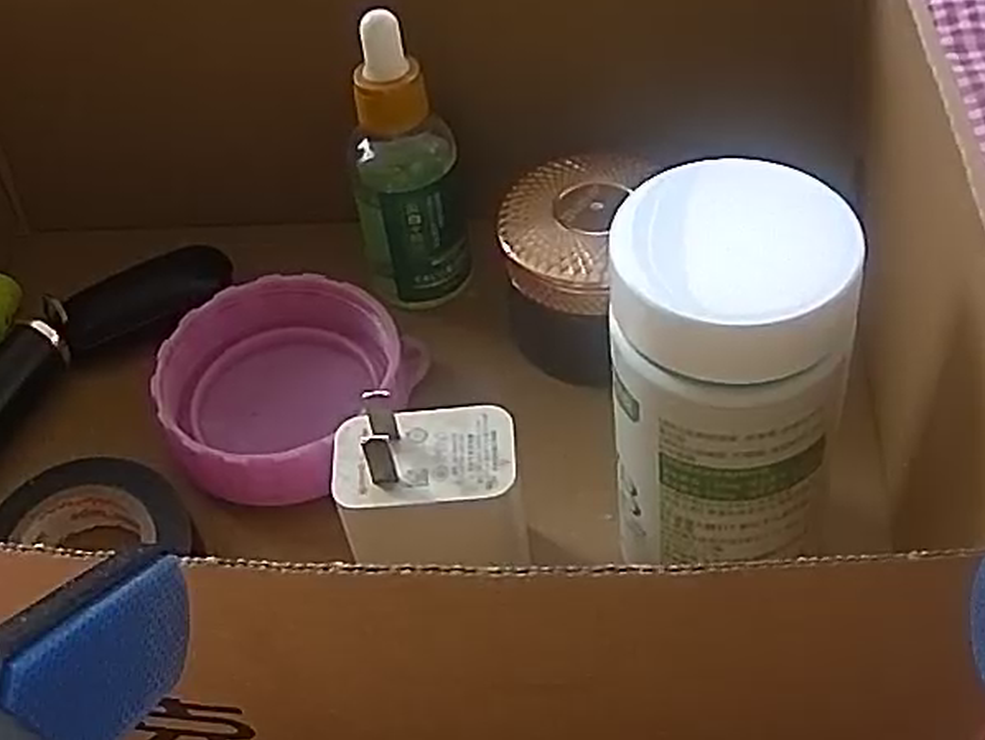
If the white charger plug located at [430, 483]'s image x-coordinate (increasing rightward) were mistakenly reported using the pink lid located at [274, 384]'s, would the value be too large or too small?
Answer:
too small
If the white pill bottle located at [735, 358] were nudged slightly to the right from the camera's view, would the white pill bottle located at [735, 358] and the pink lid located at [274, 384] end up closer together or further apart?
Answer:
further apart
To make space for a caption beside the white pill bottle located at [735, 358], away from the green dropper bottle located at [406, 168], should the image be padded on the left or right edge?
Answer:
right
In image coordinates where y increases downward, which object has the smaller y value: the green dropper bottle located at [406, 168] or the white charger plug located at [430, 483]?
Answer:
the green dropper bottle
